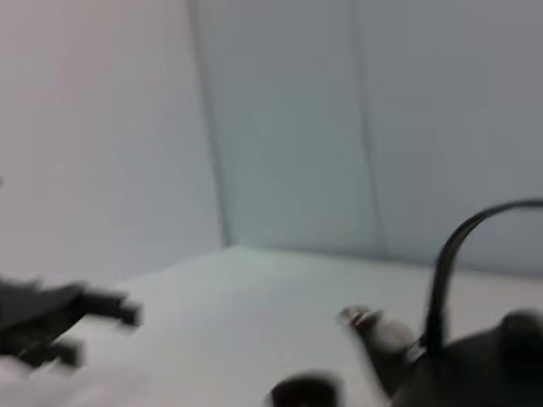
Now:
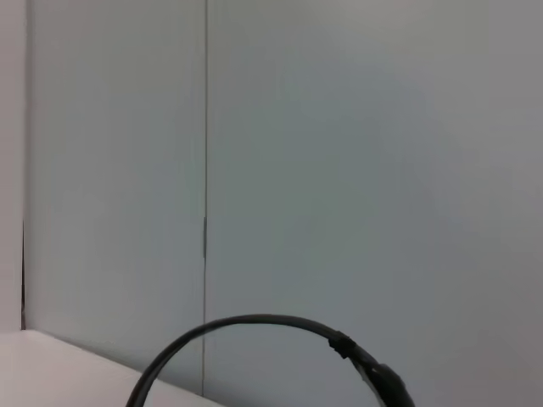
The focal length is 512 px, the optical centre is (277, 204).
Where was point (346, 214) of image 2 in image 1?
[490, 83]
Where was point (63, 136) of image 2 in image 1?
[228, 83]
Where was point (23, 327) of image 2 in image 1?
[228, 243]
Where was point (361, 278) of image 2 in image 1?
[512, 133]
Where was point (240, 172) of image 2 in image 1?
[387, 73]
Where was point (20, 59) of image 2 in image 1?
[180, 28]
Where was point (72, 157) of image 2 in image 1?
[239, 98]
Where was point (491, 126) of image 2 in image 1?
out of view
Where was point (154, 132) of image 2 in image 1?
[306, 59]
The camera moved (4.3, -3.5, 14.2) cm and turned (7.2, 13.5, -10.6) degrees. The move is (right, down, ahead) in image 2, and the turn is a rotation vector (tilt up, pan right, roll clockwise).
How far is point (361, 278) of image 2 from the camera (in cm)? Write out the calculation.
In image 1: (512, 133)
Lens distortion: small
Corrected for the turn = (512, 133) rotated by (-7.2, -13.5, 10.6) degrees = (380, 231)
Shift in y = 231 − 278 = -47 px
Pixels from centre = 231 − 204 = 27 px
Depth = (focal length × move down − pixels from centre × move ahead) / shift = (512 × (-3.5) − 27 × 14.2) / (-47) = (-1792 − 383.4) / (-47) = -2175.4 / (-47) = 46.3 cm
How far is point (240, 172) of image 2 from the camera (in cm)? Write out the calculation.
In image 1: (387, 73)
Lens distortion: small
Corrected for the turn = (387, 73) rotated by (-7.2, -13.5, 10.6) degrees = (279, 153)
Shift in x = 279 − 240 = 39 px
Pixels from centre = 279 − 277 = 2 px
Depth = (focal length × move right − pixels from centre × move ahead) / shift = (512 × 4.3 − 2 × 14.2) / 39 = (2201.6 − 28.4) / 39 = 2173.2 / 39 = 55.7 cm
